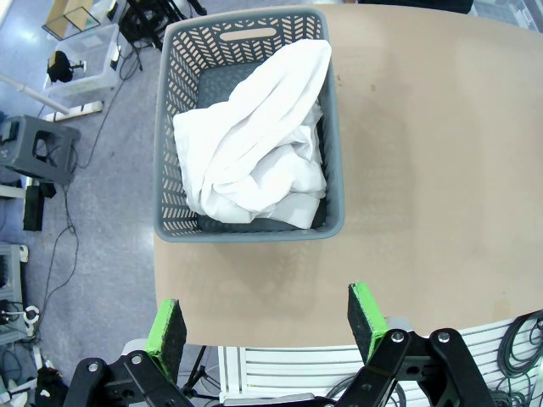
the point at (146, 242) observed depth: 55.5 inches.
the point at (508, 157) observed depth: 16.6 inches.
the point at (26, 214) observed depth: 58.5 inches.
the point at (163, 296) observed depth: 18.8 inches.
the point at (52, 276) observed depth: 58.5 inches.
the point at (405, 176) observed depth: 17.5 inches.
distance from the point at (163, 296) to the point at (146, 242): 40.4 inches.
range to the point at (405, 119): 17.7 inches.
